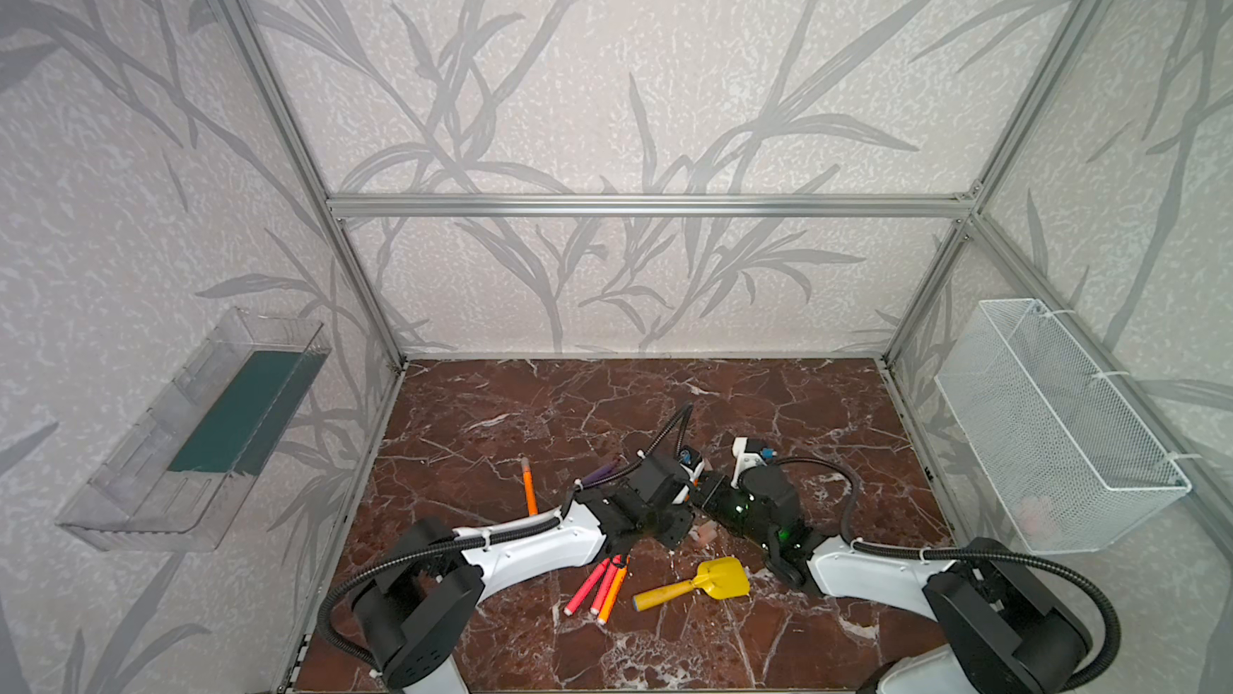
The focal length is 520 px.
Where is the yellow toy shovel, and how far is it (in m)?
(723, 578), 0.898 m
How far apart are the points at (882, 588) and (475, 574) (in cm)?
42.9
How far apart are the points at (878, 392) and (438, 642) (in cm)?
106.2
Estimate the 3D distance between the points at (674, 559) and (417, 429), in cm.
60.1
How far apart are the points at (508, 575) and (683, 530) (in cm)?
32.3
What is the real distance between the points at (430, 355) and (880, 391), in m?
1.059
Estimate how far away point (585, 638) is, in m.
0.839
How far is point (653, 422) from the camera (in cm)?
112.2
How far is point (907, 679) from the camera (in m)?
0.598
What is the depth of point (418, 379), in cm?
120.6
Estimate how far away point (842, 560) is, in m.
0.610
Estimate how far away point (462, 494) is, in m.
1.007
